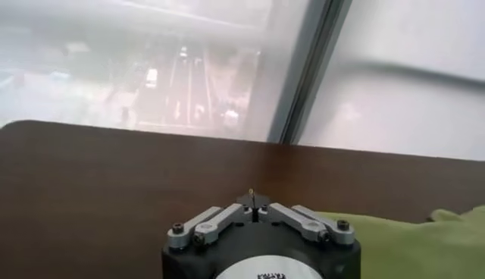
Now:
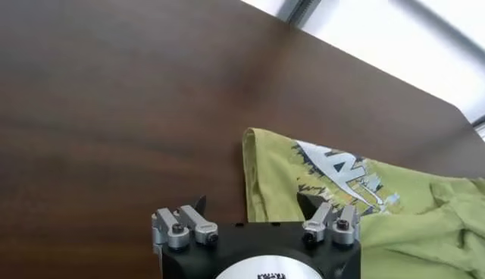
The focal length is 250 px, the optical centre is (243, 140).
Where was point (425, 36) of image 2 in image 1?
out of view
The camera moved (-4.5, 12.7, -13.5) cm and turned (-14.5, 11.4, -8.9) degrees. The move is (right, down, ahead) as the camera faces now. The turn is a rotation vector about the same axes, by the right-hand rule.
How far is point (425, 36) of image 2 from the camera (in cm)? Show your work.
Same point in image 1: out of view, so can't triangulate
Depth by eye ≈ 81.3 cm
